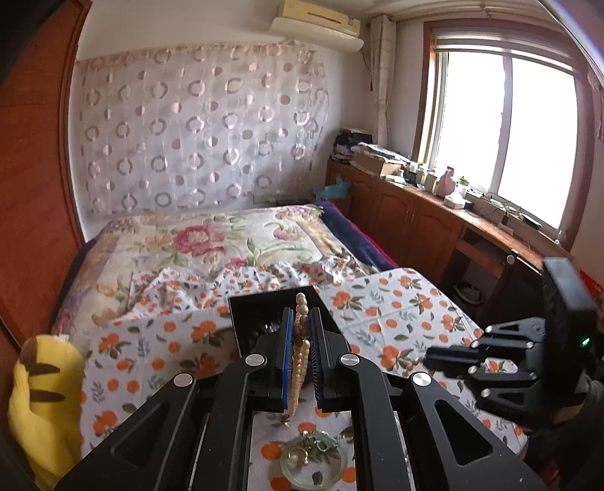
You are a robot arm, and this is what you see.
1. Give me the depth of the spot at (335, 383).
70mm.
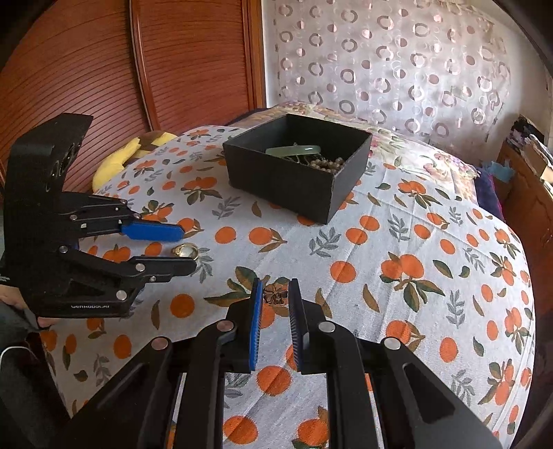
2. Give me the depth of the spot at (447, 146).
1366mm.
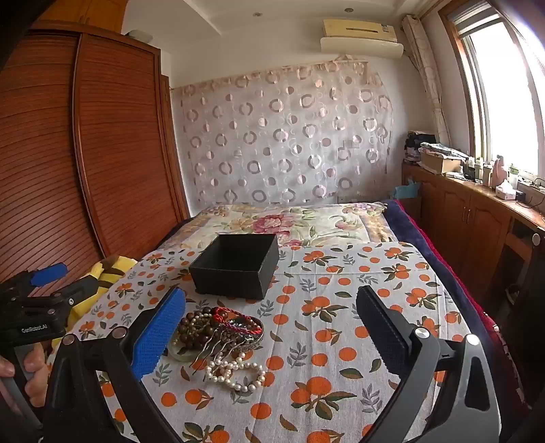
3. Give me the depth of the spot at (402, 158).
1865mm.
